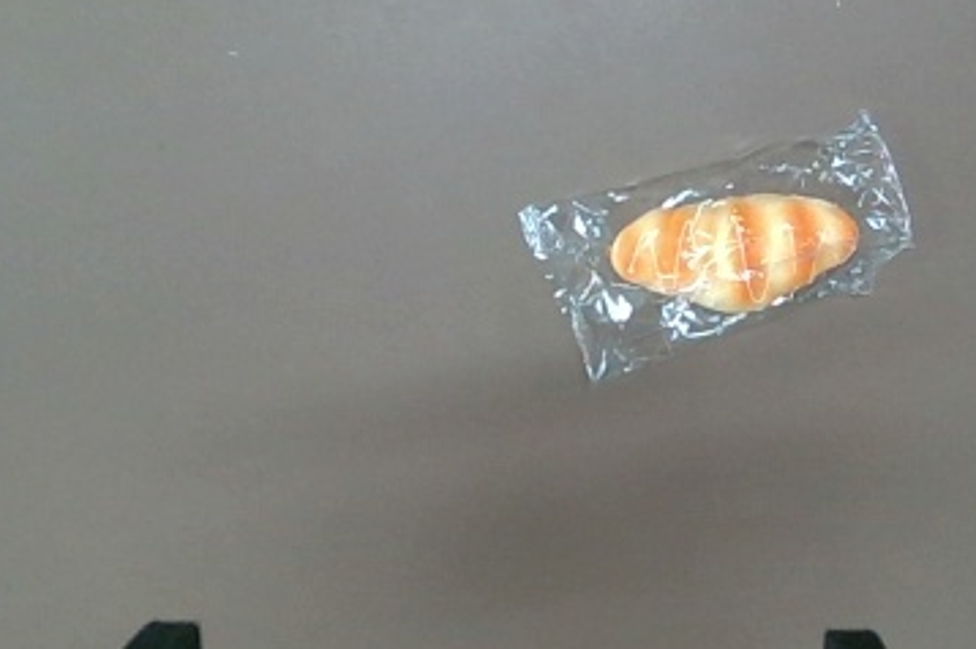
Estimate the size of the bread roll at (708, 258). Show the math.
Actual span ≈ 12.9 cm
Endpoints: (619, 274), (856, 234)
Span in pixels = √((856 − 619)² + (274 − 234)²) = 240 px
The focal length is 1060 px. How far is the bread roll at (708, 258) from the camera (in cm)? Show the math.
Distance from the camera = focal length × actual span / span in pixels = 1060 × 12.9 / 240 = 57.0 cm
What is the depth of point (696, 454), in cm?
59.9
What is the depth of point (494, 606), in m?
0.610
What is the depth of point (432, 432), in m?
0.600
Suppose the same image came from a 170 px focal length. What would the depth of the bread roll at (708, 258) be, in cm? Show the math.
Distance from the camera = focal length × actual span / span in pixels = 170 × 12.9 / 240 = 9.1 cm
